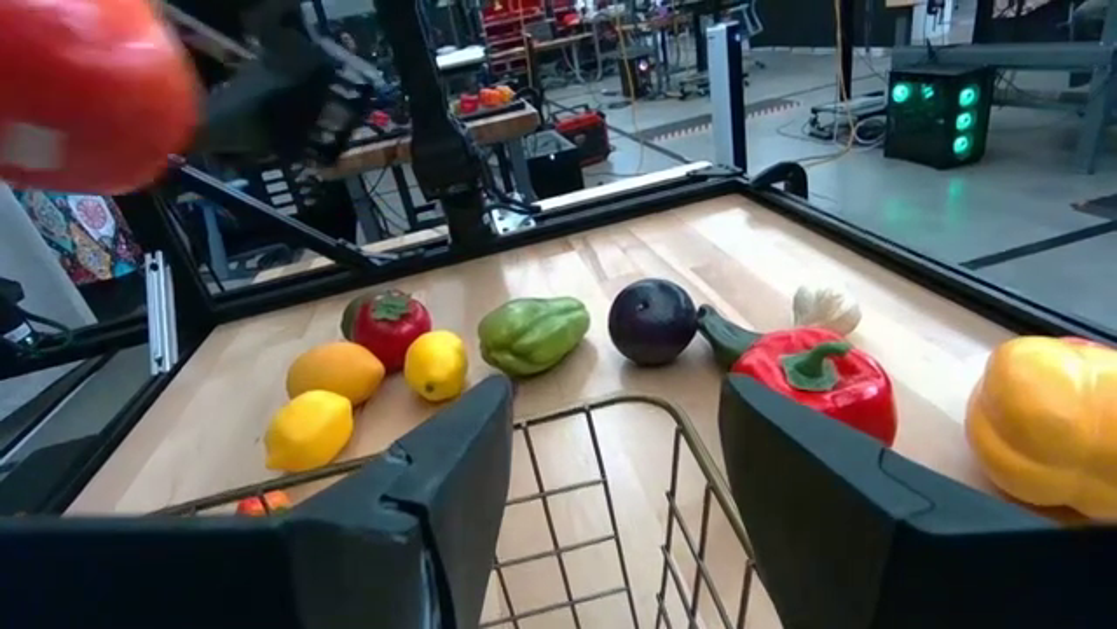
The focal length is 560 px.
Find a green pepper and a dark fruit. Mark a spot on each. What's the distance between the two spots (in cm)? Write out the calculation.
Green pepper: pixel (533, 331), depth ≈ 44.2 cm
Dark fruit: pixel (653, 317), depth ≈ 42.4 cm
Gap in the image plane ≈ 9.2 cm
Depth gap = 44.2 − 42.4 = 1.8 cm
Distance = √(gap in the image plane² + depth gap²) = √(9.2² + 1.8²) = 9.4 cm
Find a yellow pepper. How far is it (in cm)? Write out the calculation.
Pixel: (1041, 413)
Opposite edges: (1041, 338), (1041, 505)
Size in the image = 505 − 338 = 167 px
Real size ≈ 8.0 cm
Distance from the camera = focal length × real size ÷ size in the image = 560 × 8.0 ÷ 167 = 26.8 cm
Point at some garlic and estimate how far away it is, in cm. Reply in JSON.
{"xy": [824, 304], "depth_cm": 41.3}
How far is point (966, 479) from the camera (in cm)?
29.5
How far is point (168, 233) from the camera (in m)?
0.675
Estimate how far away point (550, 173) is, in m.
2.486
